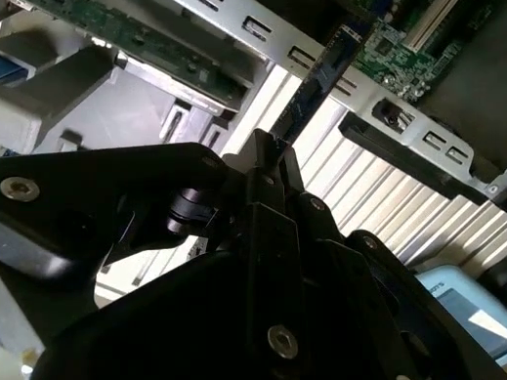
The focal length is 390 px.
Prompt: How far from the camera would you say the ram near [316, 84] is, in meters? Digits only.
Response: 0.142

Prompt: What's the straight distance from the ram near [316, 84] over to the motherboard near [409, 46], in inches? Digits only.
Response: 7.8

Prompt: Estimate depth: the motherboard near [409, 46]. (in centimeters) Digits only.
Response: 30.1

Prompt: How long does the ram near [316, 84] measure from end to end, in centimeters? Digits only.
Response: 5.3

